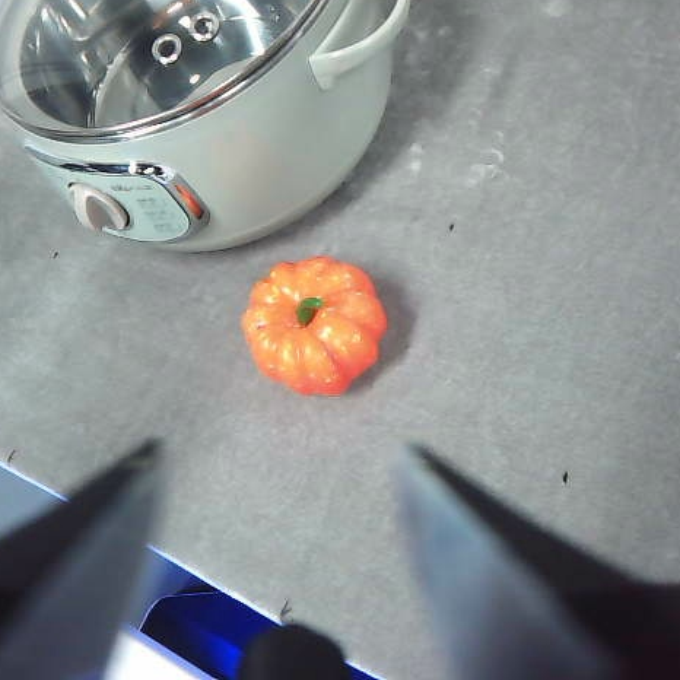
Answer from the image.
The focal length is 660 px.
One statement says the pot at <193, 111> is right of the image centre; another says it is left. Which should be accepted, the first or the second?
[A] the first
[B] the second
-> B
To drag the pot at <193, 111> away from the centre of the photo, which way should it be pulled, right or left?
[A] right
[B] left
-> B
